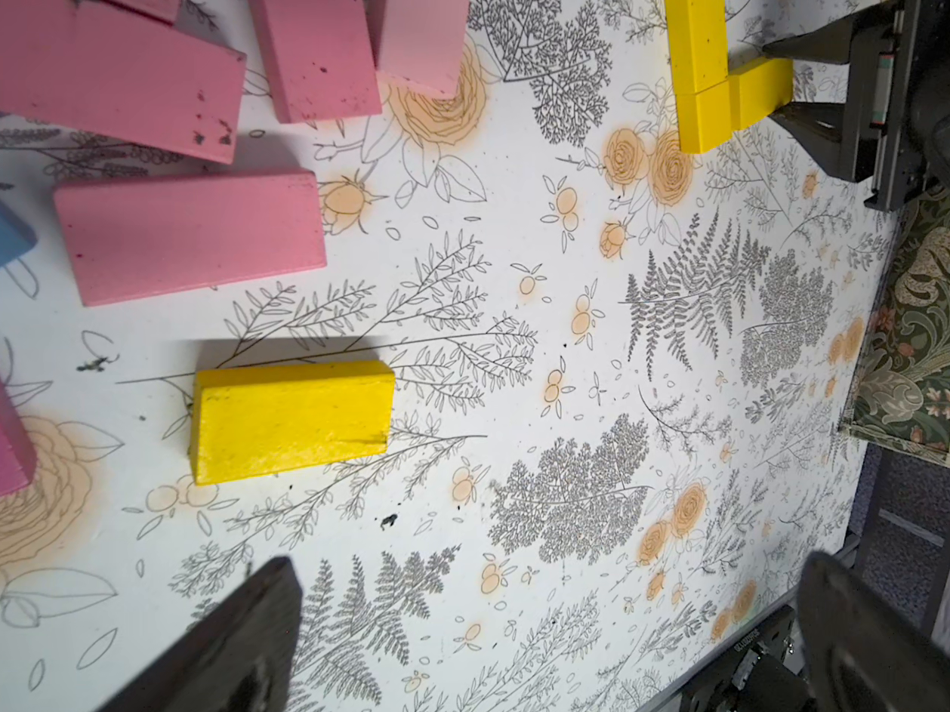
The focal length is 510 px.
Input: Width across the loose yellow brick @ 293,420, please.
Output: I'd say 3.3 cm.
